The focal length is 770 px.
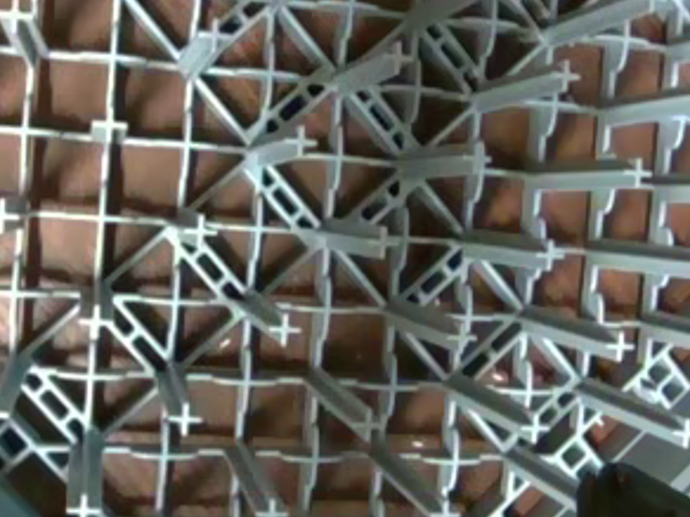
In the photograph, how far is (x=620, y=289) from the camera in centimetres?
45.4

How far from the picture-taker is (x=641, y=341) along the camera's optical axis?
456mm

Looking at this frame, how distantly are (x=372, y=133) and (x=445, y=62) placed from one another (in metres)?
0.05

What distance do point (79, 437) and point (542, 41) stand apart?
1.025 ft

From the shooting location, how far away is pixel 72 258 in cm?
36.5

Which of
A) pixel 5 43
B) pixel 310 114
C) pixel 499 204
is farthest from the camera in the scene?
pixel 499 204

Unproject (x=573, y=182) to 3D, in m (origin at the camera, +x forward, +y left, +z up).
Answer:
(0.399, -0.110, 0.038)

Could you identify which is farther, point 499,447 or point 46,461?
point 499,447

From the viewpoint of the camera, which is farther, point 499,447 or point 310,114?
point 499,447

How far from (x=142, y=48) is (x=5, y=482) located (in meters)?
0.23

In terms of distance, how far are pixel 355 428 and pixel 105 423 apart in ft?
0.41

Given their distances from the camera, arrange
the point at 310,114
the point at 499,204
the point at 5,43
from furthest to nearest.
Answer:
the point at 499,204
the point at 310,114
the point at 5,43

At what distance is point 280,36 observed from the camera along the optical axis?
383mm

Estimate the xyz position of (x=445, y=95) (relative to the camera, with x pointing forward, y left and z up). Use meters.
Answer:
(0.403, -0.049, 0.084)

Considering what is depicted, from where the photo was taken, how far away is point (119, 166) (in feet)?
1.21

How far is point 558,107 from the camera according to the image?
0.43m

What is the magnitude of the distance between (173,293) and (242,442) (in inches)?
3.35

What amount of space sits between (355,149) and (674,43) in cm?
18.5

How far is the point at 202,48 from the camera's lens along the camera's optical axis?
0.35m

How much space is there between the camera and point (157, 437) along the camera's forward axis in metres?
0.38

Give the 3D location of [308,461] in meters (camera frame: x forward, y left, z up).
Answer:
(0.402, 0.021, -0.105)

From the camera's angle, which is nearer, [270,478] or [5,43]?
[5,43]

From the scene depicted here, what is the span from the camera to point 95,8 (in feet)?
1.17
